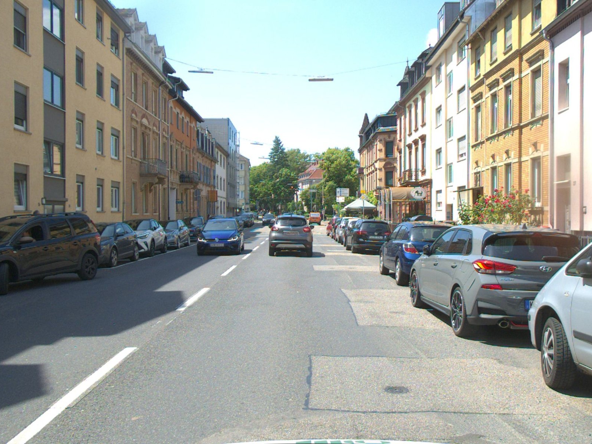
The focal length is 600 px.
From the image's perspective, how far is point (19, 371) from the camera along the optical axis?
6.10 meters

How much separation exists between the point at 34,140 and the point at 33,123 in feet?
1.97

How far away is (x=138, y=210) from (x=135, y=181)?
1.99 metres

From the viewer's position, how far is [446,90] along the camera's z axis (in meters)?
38.5

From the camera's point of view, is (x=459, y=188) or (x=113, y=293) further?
(x=459, y=188)

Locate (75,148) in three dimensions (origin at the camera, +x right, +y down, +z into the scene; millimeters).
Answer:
(-9931, -3164, 27153)

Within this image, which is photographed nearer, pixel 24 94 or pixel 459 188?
pixel 24 94

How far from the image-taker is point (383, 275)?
16609 millimetres

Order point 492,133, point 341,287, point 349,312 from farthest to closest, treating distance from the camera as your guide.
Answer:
1. point 492,133
2. point 341,287
3. point 349,312

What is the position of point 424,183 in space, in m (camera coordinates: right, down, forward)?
(9.68, -2.73, 44.61)

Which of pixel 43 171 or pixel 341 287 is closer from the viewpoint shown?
pixel 341 287

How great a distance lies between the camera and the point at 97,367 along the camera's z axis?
20.4 feet

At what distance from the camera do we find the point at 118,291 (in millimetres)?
13083

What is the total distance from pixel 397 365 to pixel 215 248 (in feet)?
61.6

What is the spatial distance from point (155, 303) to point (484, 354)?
6.15 metres

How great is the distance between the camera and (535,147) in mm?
23123

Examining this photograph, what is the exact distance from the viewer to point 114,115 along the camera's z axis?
3307 cm

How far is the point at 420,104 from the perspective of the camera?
4583cm

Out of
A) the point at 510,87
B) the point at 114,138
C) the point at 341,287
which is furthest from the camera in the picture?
the point at 114,138

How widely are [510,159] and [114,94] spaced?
70.2 ft

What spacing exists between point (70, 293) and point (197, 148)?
49.2 meters

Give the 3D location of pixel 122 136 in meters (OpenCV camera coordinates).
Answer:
(-10.00, -4.69, 34.72)

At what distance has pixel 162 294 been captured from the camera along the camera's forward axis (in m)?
12.2
